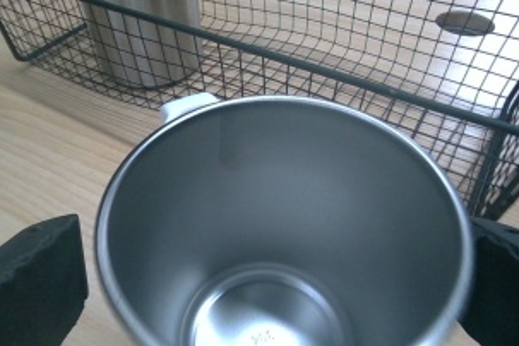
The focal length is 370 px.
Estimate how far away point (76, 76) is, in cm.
31.7
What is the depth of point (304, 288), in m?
0.13
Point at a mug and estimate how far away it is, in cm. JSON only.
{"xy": [280, 257], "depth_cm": 13.4}
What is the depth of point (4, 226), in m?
0.22
